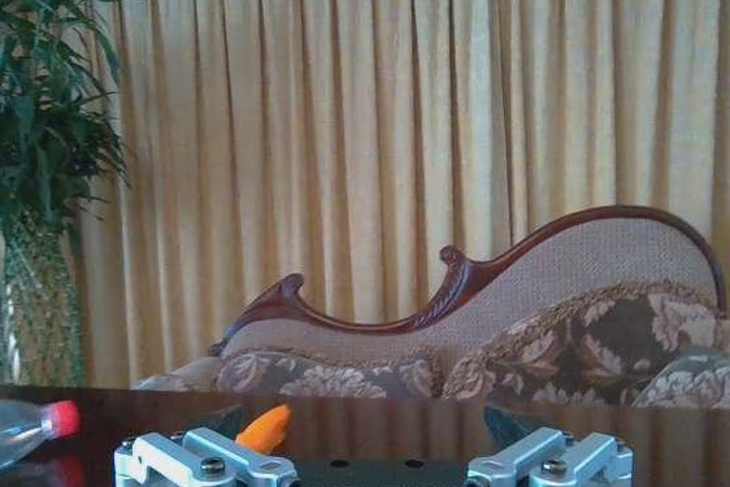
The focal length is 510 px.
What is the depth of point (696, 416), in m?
0.48
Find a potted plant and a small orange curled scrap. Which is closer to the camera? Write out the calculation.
Potted plant: pixel (24, 135), depth ≈ 179.9 cm
Small orange curled scrap: pixel (265, 431), depth ≈ 44.0 cm
Comparison: 44.0 < 179.9
Answer: small orange curled scrap
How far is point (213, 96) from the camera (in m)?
2.39
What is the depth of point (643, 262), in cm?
151.1
